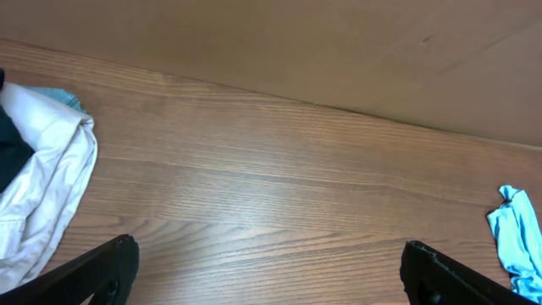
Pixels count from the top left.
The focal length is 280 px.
Query: From the tips of the fingers, how far forward along the approach axis is the cloth seen at x=40, y=197?
a) 20.7 centimetres
b) 31.0 centimetres
Result: a
Query: From the tips of the fingers, how far forward along the approach axis is the garment seen at x=15, y=151?
a) 20.7 centimetres
b) 34.0 centimetres
Result: a
Query: My fingers vs the garment seen at x=15, y=151: how far apart, left to right?
a) right: 29.1 centimetres
b) left: 29.1 centimetres
Result: b
